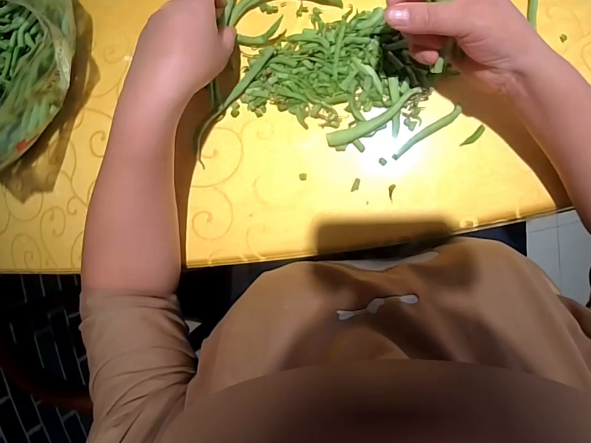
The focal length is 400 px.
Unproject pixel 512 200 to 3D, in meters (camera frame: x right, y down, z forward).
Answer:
(0.195, -0.014, 0.320)

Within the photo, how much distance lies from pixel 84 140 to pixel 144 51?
174 millimetres

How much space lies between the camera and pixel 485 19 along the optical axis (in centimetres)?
20.3

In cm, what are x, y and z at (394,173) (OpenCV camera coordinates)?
(8.6, -4.1, 33.5)

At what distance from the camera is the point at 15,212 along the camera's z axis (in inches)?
16.53

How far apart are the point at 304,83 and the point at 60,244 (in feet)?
1.095

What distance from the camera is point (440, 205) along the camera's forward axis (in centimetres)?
33.2

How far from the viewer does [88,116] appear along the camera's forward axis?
391mm

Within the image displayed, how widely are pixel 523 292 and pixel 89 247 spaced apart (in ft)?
1.115

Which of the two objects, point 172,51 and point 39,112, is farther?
point 39,112

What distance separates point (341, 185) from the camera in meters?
0.347

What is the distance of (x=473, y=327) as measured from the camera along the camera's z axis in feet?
0.759

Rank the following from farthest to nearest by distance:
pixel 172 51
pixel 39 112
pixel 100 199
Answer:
pixel 39 112, pixel 100 199, pixel 172 51

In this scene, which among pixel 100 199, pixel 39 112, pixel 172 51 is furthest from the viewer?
pixel 39 112

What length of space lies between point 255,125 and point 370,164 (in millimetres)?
112

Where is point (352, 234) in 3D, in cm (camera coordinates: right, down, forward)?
(5.1, 1.2, 35.0)

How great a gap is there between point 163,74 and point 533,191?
33.1cm

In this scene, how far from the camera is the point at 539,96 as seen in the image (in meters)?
0.226

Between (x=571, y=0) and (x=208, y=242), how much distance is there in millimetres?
447

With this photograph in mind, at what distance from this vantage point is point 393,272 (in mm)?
290

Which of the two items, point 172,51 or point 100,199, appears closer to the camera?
point 172,51

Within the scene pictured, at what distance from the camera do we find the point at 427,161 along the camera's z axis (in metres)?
0.329
